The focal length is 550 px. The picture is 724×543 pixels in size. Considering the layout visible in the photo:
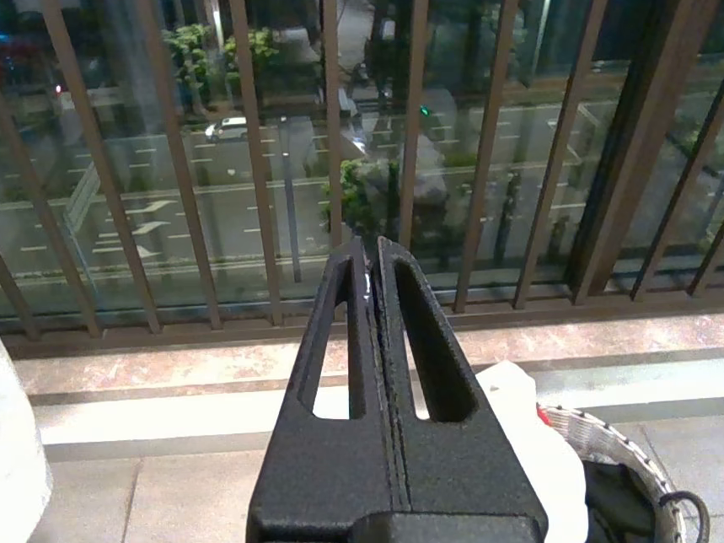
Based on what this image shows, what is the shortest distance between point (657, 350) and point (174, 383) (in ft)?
3.29

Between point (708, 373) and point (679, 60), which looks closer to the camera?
point (679, 60)

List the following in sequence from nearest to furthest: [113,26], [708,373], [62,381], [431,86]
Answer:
[113,26] < [431,86] < [62,381] < [708,373]

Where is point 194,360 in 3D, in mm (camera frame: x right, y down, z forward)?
(-358, 188, 1130)

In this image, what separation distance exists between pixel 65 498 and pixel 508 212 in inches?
45.01

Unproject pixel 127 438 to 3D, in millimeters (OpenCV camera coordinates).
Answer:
(-546, 388, 1220)

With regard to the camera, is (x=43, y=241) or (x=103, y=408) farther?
(x=103, y=408)

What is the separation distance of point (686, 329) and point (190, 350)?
1.07 meters

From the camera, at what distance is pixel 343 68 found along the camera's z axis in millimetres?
828

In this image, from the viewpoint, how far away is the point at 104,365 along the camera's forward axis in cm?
111.3

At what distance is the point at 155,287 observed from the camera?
1.09 meters

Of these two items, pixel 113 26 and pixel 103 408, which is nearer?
pixel 113 26

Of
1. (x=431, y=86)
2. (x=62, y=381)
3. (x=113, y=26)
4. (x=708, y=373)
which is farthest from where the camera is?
(x=708, y=373)

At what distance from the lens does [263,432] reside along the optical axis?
125.0cm

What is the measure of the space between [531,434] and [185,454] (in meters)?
0.82

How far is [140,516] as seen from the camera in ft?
3.81

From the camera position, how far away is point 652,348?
118.5cm

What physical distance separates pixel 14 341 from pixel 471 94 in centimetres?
102.4

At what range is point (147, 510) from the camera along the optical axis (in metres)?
1.17

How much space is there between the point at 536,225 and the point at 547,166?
0.12m

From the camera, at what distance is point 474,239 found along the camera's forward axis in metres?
1.08

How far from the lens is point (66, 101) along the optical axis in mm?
805

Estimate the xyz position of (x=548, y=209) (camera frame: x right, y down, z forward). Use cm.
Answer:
(34.2, -11.5, 104.8)
